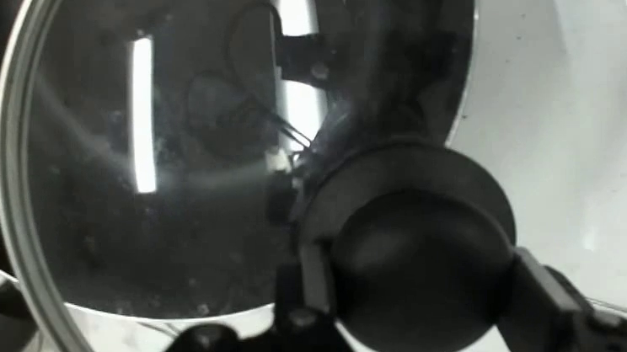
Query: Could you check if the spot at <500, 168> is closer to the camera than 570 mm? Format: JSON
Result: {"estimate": true}
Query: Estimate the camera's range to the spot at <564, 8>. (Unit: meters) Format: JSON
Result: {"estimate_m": 0.342}
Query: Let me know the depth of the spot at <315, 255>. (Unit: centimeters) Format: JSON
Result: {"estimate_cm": 15.6}
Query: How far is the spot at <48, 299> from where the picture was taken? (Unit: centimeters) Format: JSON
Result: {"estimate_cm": 21.4}
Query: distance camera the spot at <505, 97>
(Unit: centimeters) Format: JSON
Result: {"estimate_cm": 35.9}
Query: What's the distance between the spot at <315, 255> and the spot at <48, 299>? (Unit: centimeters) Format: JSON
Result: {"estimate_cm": 11.3}
